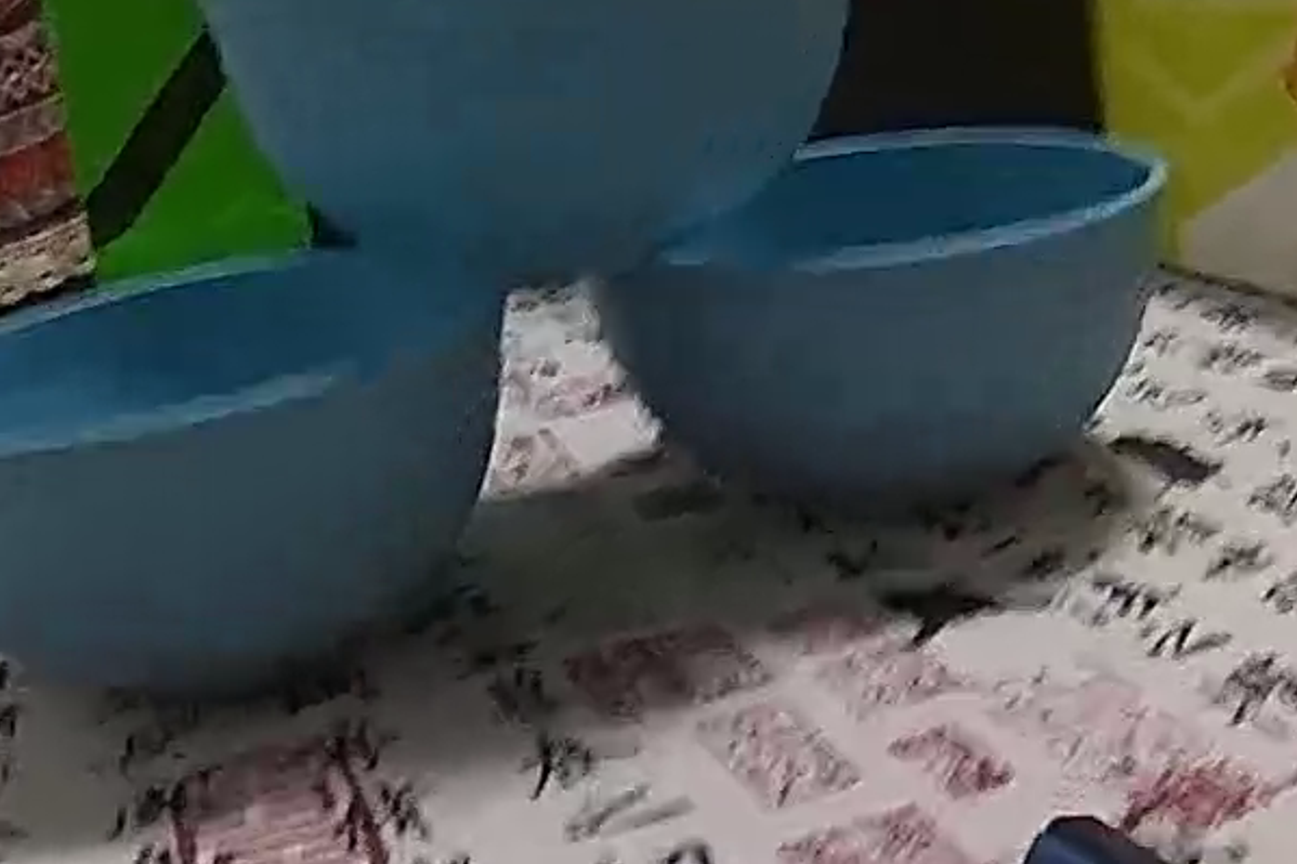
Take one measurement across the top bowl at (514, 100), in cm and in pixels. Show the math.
Physical size ≈ 12.4 cm
Edges: (259, 138), (837, 61)
Size in the image = √((837 - 259)² + (138 - 61)²) = 583 px
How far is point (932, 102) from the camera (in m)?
0.59
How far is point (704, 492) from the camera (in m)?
0.41
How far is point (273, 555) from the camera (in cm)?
30.4
